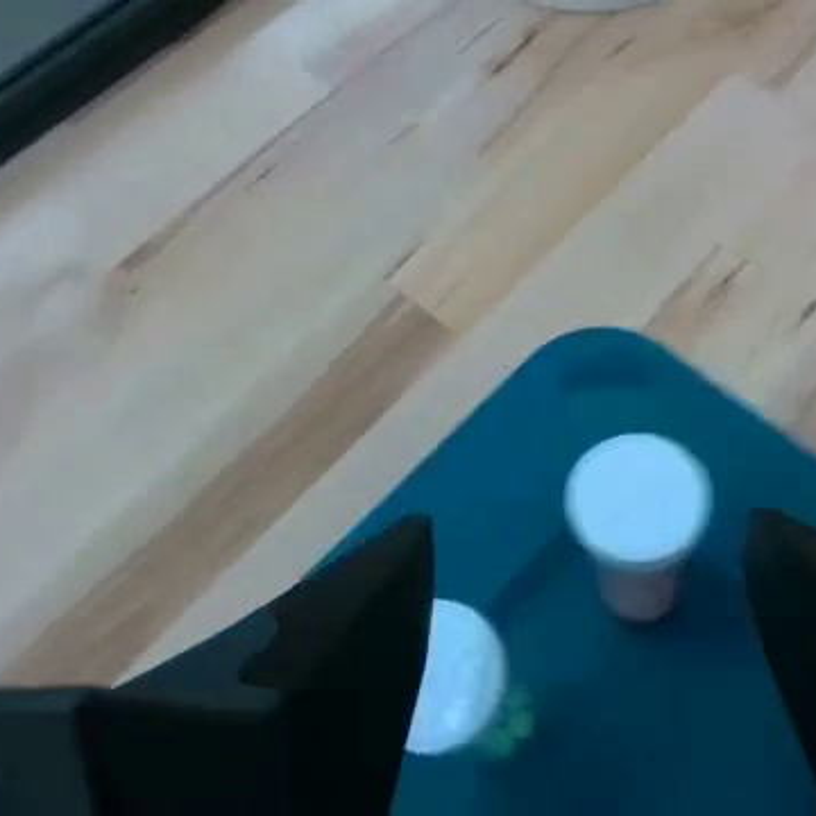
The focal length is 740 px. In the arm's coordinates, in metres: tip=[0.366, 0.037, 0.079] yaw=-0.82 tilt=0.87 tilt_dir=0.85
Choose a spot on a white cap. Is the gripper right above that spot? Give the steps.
White cap: pixel (638, 488)
Where the gripper would land: (597, 662)
Offset right in the image ≈ 0.011 m
Offset up in the image ≈ 0.020 m
Image right, in the arm's axes = (cos(yaw), sin(yaw)) = (cos(-0.82), sin(-0.82)) = (0.682, -0.731)
Image up, in the arm's axes = (-sin(yaw), cos(yaw)) = (0.731, 0.682)
Move = offset right × image right + offset up × image up = 0.011 × (0.682, -0.731) + 0.020 × (0.731, 0.682) = (0.022, 0.006) m
New position = tip + move = (0.366, 0.037) + (0.022, 0.006) = (0.388, 0.043) m
Distance to move = √(0.022² + 0.006²) = 0.023 m
Lined up (within 0.02 m)? 0.023 ≥ 0.02, so no
